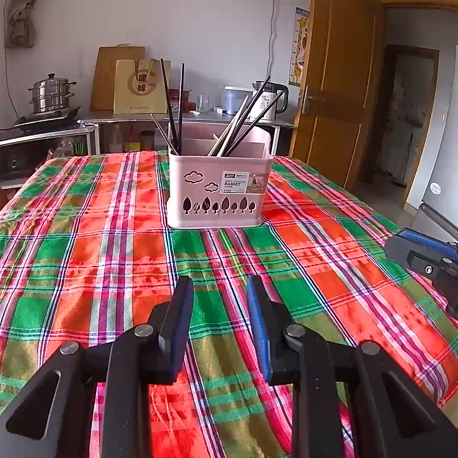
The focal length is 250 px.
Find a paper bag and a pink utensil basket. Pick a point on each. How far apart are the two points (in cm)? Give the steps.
Paper bag: at (138, 79), depth ≈ 116.7 cm
Pink utensil basket: at (214, 191), depth ≈ 35.0 cm
Offset across the image ≈ 85.5 cm
Depth offset = 116.7 - 35.0 = 81.7 cm
Total distance = √(offset across the image² + depth offset²) = √(85.5² + 81.7²) = 118.3 cm
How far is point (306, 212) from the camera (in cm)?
44.8
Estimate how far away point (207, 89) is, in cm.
155.4
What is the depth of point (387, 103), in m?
2.632
